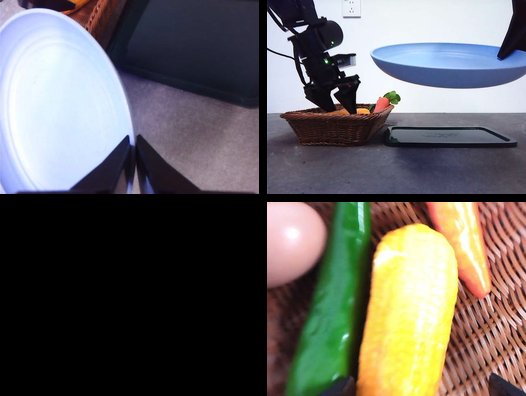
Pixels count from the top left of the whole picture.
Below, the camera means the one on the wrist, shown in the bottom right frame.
Operator: State the gripper-frame displacement from the fingertips to the pinkish egg near 277,241. Use mm. Leave out the unit. Positive means right and down and forward.
Robot: [-77, -62, 37]
Operator: The green pepper near 333,309, left of the hand or right of it?
Robot: left
Operator: distance from camera to the green pepper near 333,309, in mm? Leave out the unit.
Robot: 131
Operator: In the wrist camera image, does the gripper need to move up or down to point straight at the corn near 407,337?
Robot: up
Operator: How far off is the corn near 407,337 from whoever took this picture, in mm? Leave out the unit.
Robot: 118
Operator: State the lateral offset of the corn near 407,337 with respect to the gripper tips. Use mm. Leave out the unit. Use signs: + is right.
Robot: -8
